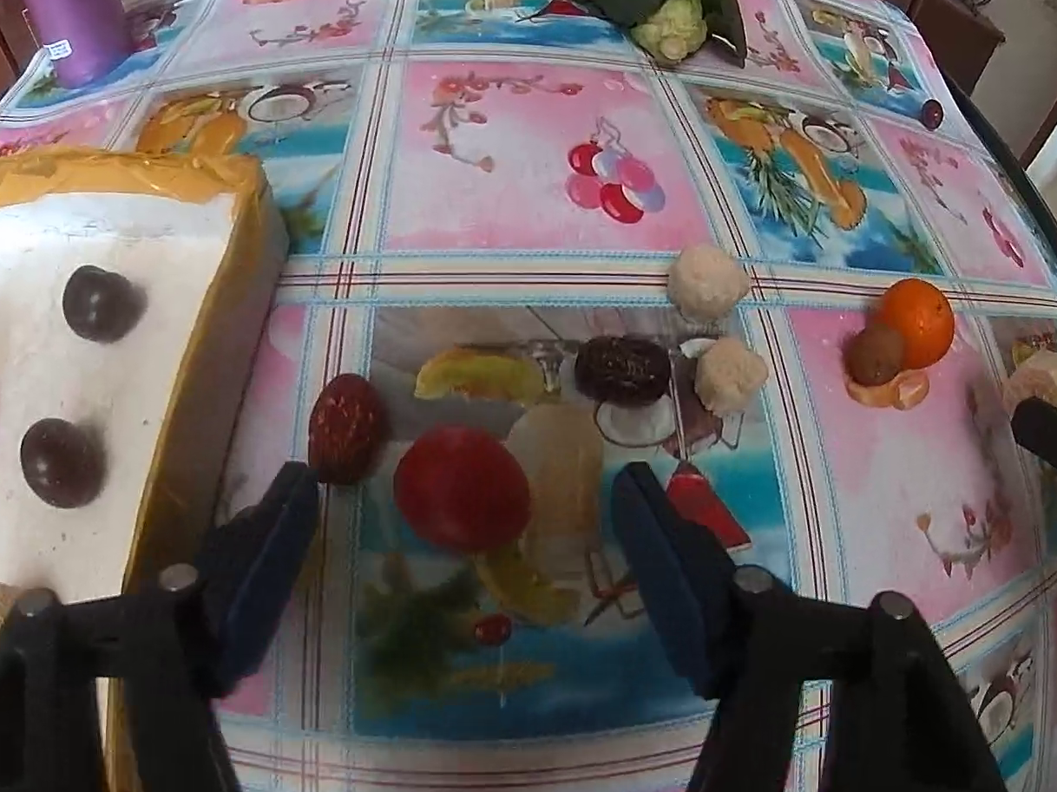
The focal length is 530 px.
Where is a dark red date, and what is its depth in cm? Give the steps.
Location: (346, 428)
Edge pixels: (311, 413), (382, 449)
Apparent size = sqrt((382 - 311)^2 + (449 - 413)^2) = 80 px
Real size ≈ 2.1 cm
Depth = focal length * real size / apparent size = 530 * 2.1 / 80 = 13.9 cm
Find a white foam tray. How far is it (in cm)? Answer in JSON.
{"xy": [38, 168], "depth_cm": 15.3}
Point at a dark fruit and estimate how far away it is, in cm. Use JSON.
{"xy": [621, 369], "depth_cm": 13.9}
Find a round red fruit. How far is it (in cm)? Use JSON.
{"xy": [463, 498], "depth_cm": 11.4}
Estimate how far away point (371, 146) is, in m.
0.210
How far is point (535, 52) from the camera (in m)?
0.253
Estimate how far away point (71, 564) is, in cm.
11.8
